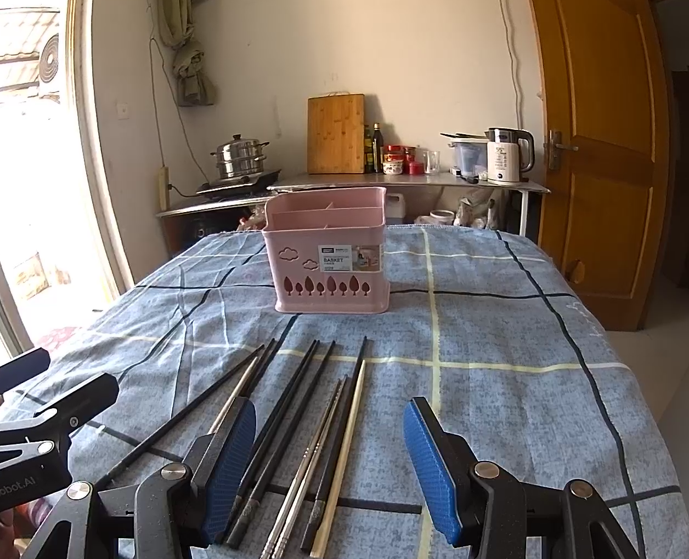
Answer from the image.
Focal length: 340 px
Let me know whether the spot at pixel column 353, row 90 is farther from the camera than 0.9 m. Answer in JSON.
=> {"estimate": true}
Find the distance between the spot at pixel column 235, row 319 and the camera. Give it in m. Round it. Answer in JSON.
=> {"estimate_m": 0.42}
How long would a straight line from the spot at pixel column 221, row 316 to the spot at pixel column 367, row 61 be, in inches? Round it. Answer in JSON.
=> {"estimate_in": 66}
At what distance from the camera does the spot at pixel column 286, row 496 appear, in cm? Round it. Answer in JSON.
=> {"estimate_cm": 19}
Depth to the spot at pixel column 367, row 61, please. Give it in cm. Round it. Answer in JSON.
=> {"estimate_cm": 153}
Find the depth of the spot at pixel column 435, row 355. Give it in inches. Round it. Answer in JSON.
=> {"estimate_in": 13}
